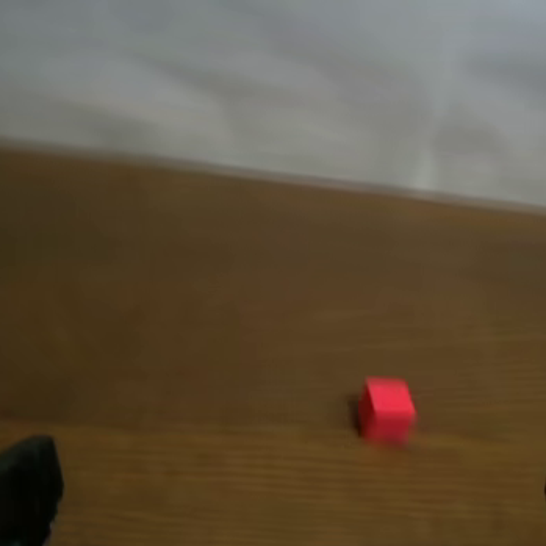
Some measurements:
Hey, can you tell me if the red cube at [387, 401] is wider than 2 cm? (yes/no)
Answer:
Yes.
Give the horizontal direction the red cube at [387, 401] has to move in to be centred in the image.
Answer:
Left.
